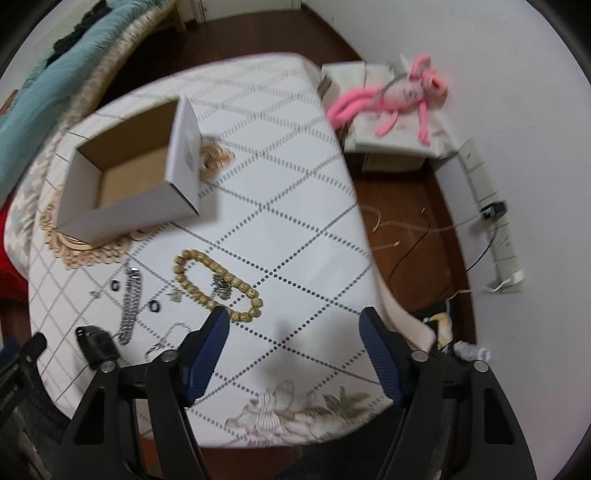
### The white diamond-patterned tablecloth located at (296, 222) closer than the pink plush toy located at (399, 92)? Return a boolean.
True

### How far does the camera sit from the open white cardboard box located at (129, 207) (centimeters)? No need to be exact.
17 cm.

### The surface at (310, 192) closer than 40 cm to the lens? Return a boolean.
True

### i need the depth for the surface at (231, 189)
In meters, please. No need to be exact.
0.23 m.

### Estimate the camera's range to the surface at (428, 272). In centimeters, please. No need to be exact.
65 cm.

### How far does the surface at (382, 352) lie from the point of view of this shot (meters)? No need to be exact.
0.08 m.

